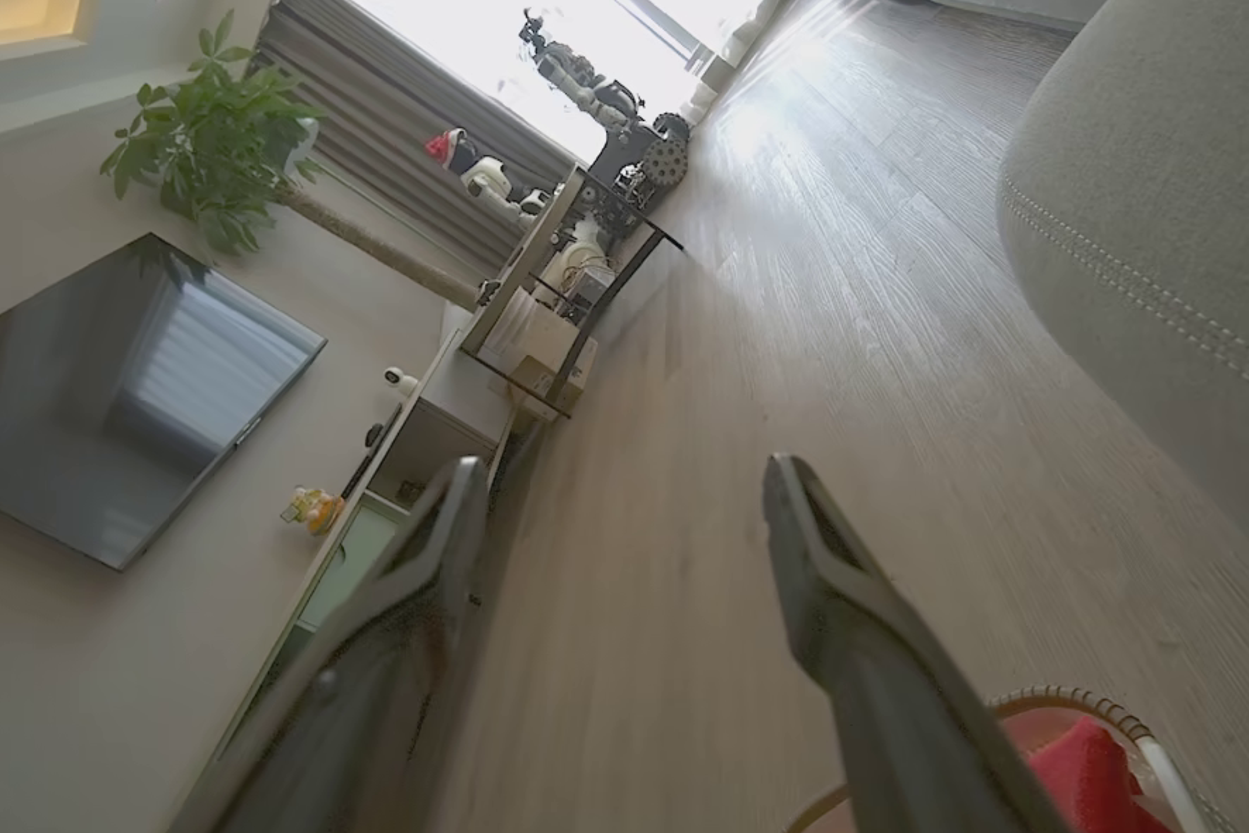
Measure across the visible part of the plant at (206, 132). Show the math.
True size ≈ 85.0 cm
Edge pixels: (153, 83), (280, 201)
Size in pixels = √((280 - 153)² + (201 - 83)²) = 173 px
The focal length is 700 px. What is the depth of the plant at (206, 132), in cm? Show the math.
Distance from the camera = focal length · true size / size in pixels = 700 · 85.0 / 173 = 343.9 cm
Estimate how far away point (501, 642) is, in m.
1.86
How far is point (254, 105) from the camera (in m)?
3.39
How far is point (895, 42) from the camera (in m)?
1.75
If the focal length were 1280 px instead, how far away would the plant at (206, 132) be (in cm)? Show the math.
Distance from the camera = focal length · true size / size in pixels = 1280 · 85.0 / 173 = 628.9 cm
